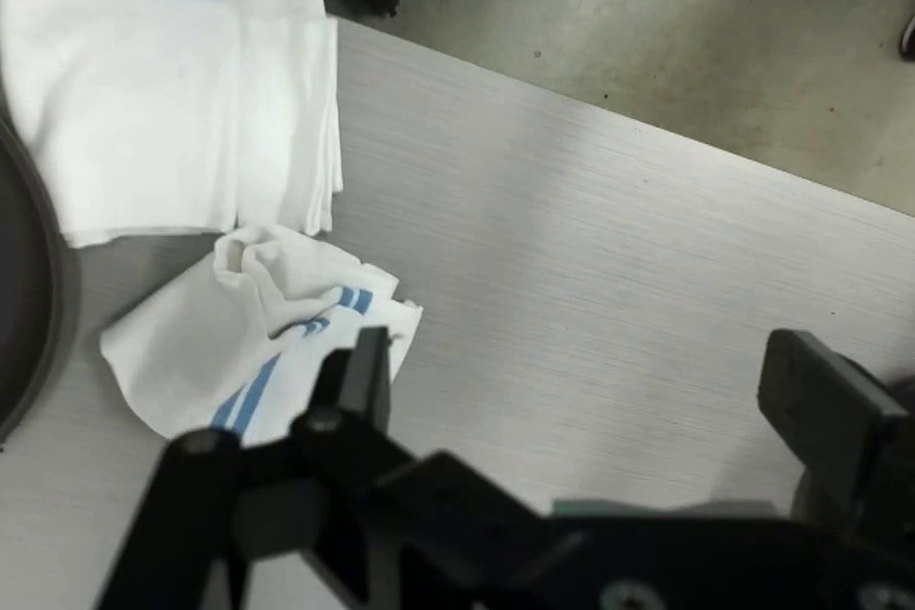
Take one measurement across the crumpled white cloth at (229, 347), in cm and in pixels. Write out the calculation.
Real size: about 19.4 cm
Opposite edges: (126, 401), (380, 269)
Size in the image = sqrt((380 - 126)^2 + (401 - 269)^2) = 286 px
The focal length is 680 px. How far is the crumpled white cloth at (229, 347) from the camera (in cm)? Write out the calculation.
Depth = focal length * real size / size in the image = 680 * 19.4 / 286 = 46.1 cm
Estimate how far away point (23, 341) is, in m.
0.445
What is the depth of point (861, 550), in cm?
8.0
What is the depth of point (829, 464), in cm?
13.5
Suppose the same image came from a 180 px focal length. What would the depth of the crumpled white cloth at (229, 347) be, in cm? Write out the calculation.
Depth = focal length * real size / size in the image = 180 * 19.4 / 286 = 12.2 cm
